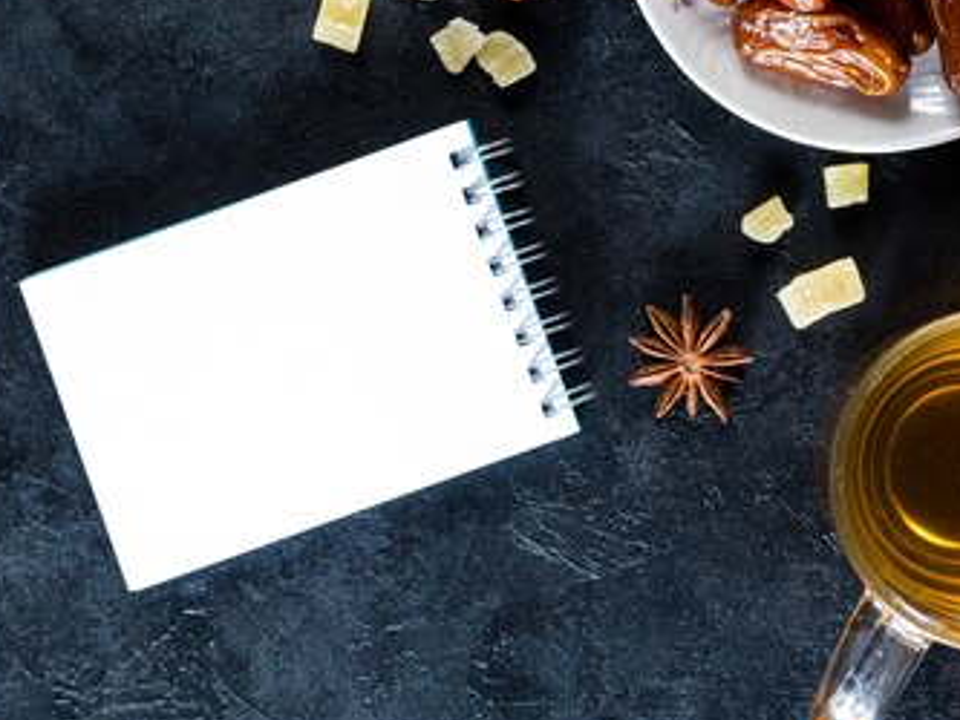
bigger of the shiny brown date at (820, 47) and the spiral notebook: the spiral notebook
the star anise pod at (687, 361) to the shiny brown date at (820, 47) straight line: 98 mm
